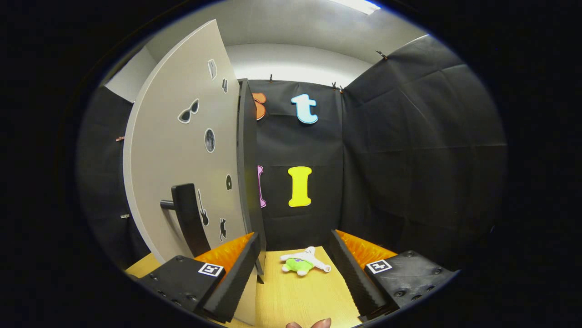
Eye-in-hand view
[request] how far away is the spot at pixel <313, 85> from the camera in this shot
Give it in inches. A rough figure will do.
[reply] The depth is 40 inches.
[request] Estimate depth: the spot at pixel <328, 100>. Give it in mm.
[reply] That's 1047 millimetres.
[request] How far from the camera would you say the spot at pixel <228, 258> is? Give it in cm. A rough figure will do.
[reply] The spot at pixel <228, 258> sits about 8 centimetres away.
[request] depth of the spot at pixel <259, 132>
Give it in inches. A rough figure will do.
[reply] It's 34 inches away.
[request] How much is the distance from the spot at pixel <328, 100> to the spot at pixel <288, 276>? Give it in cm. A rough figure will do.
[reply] Roughly 125 centimetres in a straight line.
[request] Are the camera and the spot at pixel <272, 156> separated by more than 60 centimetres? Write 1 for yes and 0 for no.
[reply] 1
